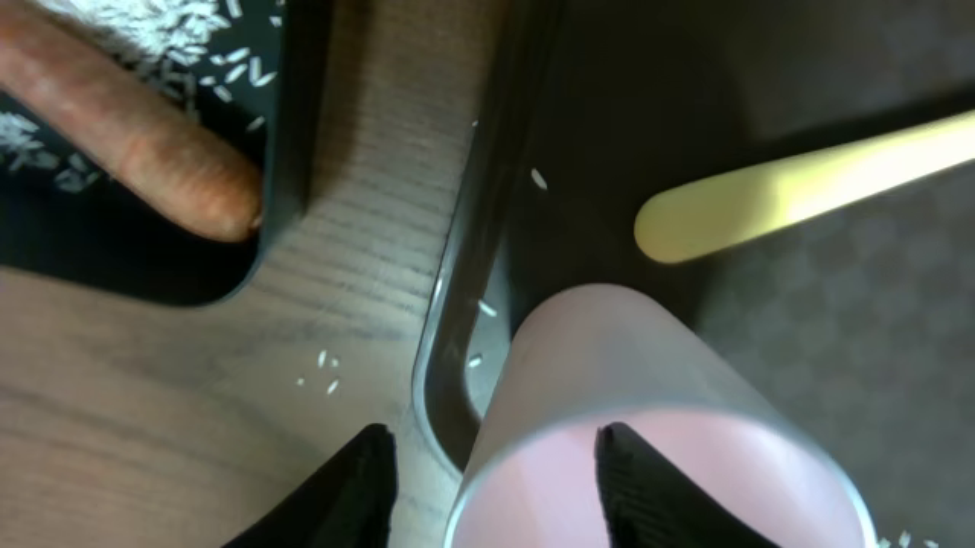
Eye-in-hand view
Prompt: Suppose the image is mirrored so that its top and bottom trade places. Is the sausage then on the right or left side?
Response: left

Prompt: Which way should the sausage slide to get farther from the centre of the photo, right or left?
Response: left

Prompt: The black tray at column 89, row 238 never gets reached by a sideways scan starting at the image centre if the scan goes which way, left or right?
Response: right

